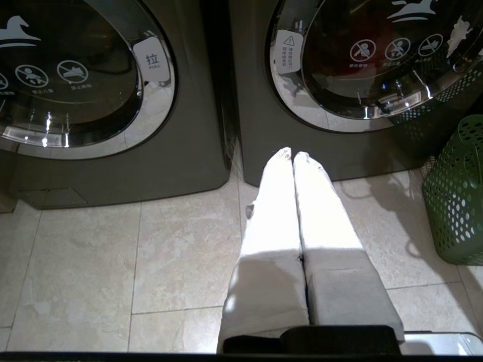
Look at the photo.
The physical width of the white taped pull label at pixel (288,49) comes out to 2.1 inches.
